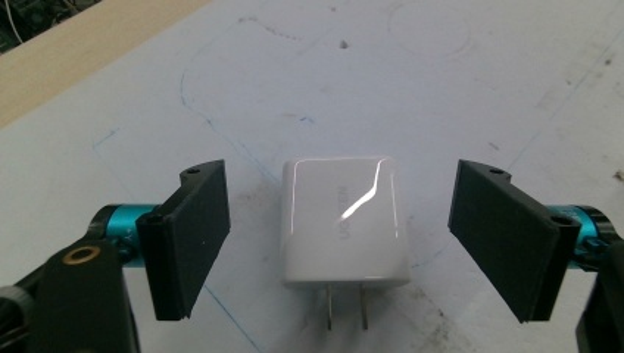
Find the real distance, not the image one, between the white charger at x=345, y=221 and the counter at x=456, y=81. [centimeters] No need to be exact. ~11 centimeters
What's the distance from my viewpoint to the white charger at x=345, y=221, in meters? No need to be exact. ~0.12 meters
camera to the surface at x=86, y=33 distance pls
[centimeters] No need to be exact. ~20 centimeters
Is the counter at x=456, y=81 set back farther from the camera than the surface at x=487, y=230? yes
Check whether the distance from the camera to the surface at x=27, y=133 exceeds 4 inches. yes
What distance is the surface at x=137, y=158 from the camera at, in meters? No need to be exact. ~0.16 meters
